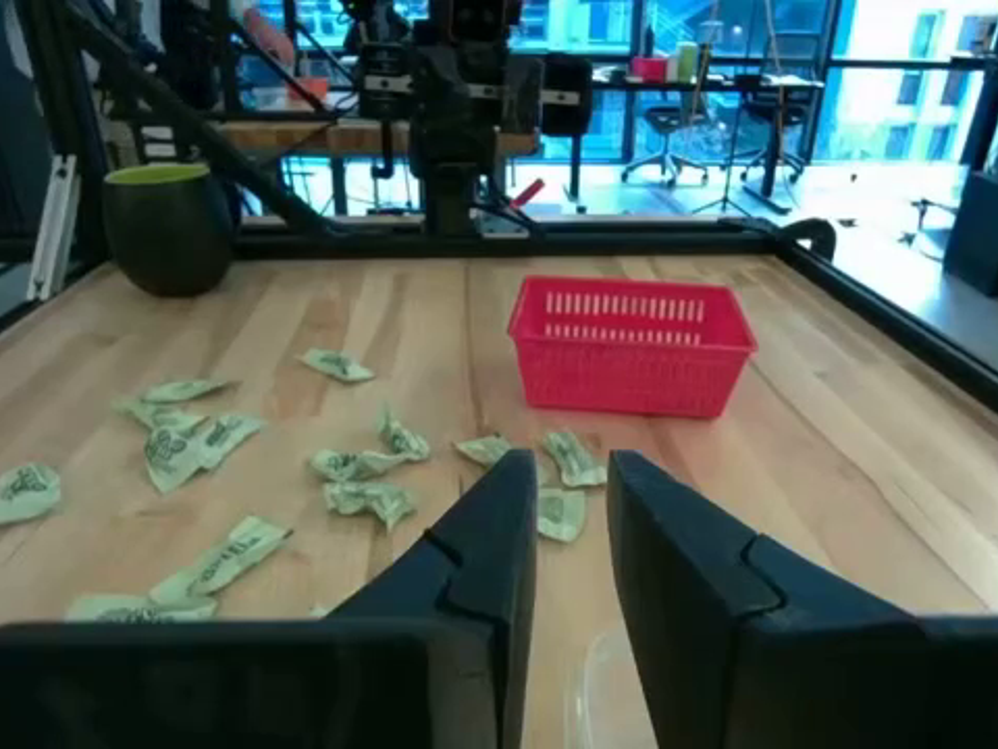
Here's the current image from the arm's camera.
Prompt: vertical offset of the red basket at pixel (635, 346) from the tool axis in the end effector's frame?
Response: down by 7.3 cm

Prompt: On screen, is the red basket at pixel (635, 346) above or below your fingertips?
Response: above

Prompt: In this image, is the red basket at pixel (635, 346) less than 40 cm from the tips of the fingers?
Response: yes

